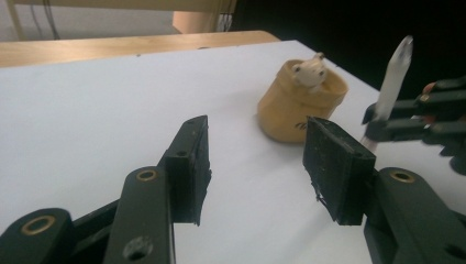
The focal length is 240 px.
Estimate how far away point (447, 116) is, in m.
0.22
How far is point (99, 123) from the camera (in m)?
0.24
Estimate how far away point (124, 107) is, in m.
0.26
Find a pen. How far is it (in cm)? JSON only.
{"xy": [397, 68], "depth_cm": 16.2}
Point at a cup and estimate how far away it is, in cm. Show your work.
Location: (301, 101)
Opposite edges: (264, 133), (328, 68)
Apparent size = √((328 − 264)² + (133 − 68)²) = 91 px
Physical size ≈ 9.9 cm
Depth = focal length × physical size ÷ apparent size = 240 × 9.9 ÷ 91 = 26.1 cm
